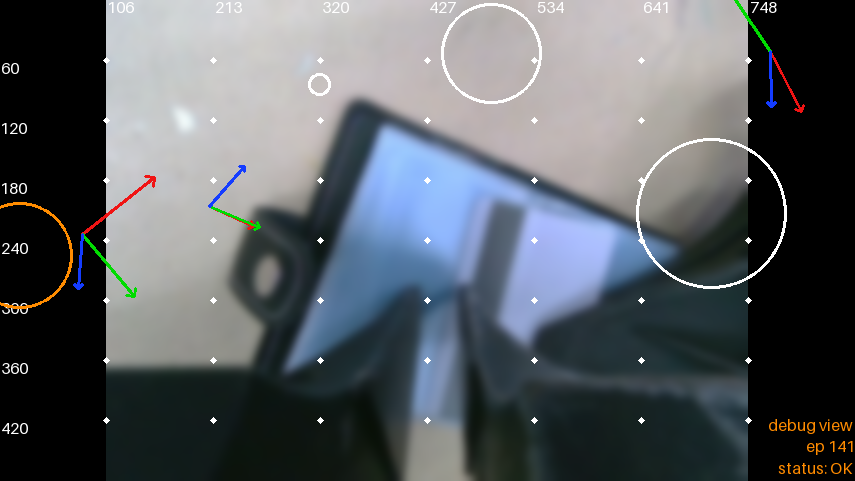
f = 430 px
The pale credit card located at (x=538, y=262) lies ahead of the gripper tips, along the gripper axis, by 1.3 cm.
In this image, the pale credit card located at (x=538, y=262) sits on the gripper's right.
